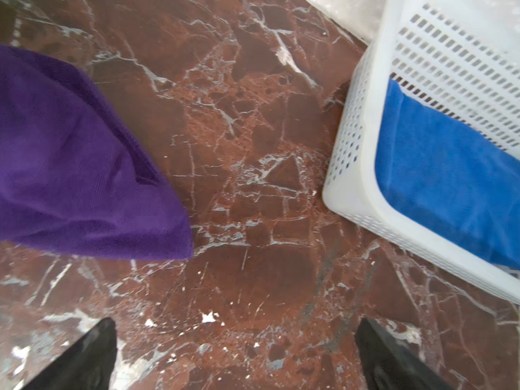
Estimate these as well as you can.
Turning the image 90 degrees clockwise, in which half would the white basket at column 458, row 62 land, bottom or top?
Answer: Bottom
Would the blue towel at column 454, row 183 get closer to the centre if the camera's view shifted right?
Answer: Yes
In a per-half count of items, which half's total, left or right, does the white basket at column 458, row 62 not add to?
Answer: Left
